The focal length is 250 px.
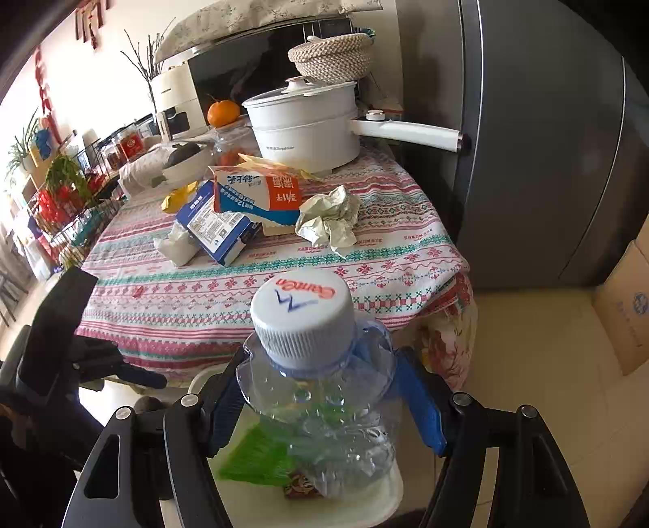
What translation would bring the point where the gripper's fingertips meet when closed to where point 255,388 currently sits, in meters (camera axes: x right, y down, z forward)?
(-0.032, 0.007, -0.031)

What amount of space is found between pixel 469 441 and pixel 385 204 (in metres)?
0.36

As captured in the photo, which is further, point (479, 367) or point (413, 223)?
point (479, 367)

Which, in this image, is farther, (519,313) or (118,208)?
(118,208)

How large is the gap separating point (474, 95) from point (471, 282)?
16.98 inches

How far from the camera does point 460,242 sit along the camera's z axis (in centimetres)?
45.3

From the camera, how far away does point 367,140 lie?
59.3cm

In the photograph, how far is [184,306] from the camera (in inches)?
11.58

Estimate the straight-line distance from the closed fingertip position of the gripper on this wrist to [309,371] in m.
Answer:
0.04

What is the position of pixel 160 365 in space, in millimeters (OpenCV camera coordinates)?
(-221, 106, 268)

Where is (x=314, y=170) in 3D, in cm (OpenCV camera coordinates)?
(-2.3, -22.0, 44.1)

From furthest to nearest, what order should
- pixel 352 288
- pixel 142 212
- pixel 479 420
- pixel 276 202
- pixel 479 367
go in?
pixel 142 212, pixel 479 367, pixel 276 202, pixel 352 288, pixel 479 420

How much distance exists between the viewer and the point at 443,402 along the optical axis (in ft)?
0.24

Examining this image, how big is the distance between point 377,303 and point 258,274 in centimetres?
15.4

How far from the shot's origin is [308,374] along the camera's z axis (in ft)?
0.31

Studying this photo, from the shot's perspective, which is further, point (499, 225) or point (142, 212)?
point (142, 212)

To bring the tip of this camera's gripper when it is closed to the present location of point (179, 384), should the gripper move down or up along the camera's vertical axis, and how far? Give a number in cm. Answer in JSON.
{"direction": "down", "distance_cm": 10.5}

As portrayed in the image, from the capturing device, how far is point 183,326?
0.27 meters

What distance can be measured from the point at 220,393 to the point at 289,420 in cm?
3.0

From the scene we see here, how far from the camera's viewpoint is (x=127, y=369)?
17.1cm

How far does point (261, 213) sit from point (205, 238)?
0.10 meters

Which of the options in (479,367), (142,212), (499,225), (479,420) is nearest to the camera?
(479,420)

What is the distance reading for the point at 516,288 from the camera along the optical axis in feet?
1.90

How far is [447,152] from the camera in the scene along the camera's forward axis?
1.408 ft

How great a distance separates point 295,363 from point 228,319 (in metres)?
0.20

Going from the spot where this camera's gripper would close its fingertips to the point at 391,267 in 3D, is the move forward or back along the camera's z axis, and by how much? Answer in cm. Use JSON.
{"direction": "forward", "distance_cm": 14.3}

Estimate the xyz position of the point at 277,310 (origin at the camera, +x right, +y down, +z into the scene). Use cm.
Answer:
(-1.8, 0.9, 9.2)
